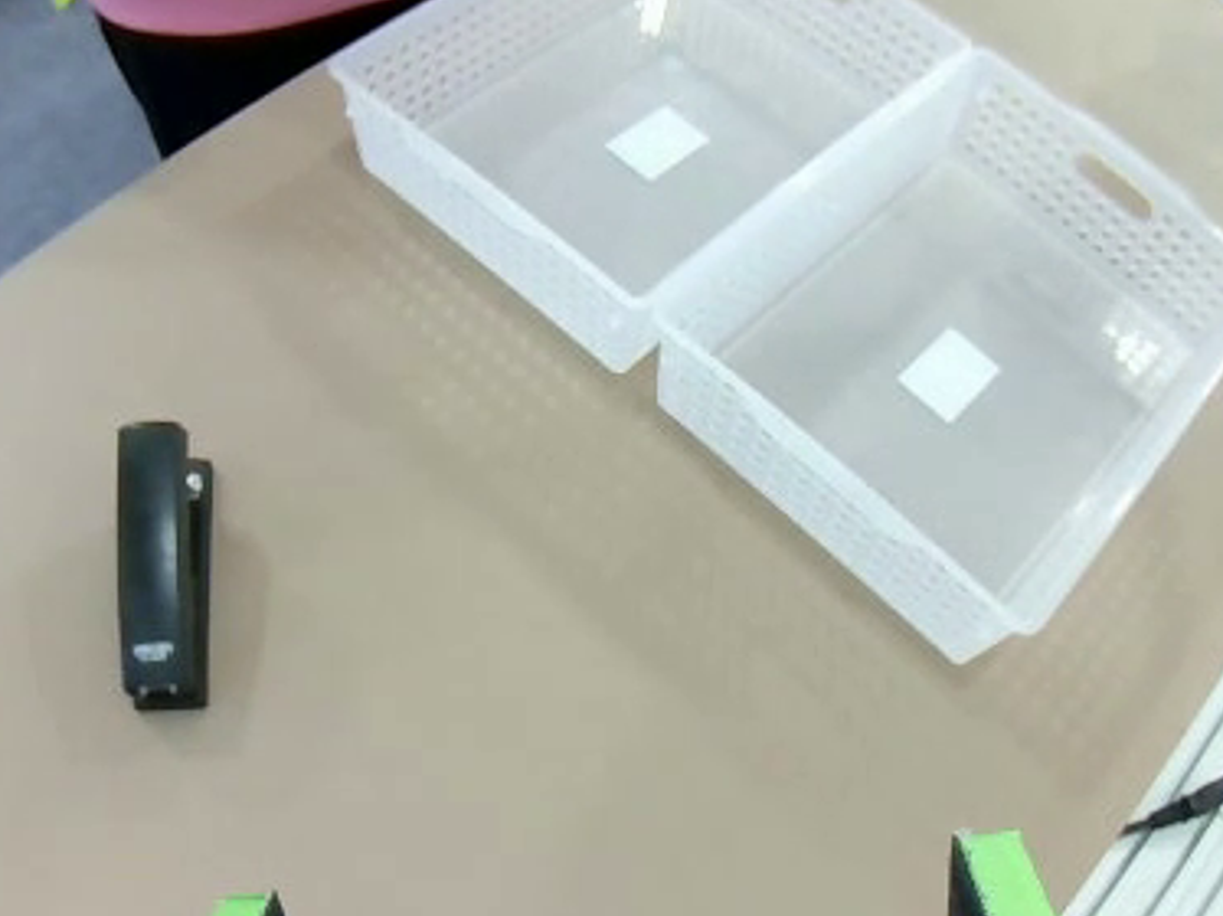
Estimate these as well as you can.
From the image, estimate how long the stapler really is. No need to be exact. about 0.12 metres
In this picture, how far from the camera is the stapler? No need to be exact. about 0.47 metres
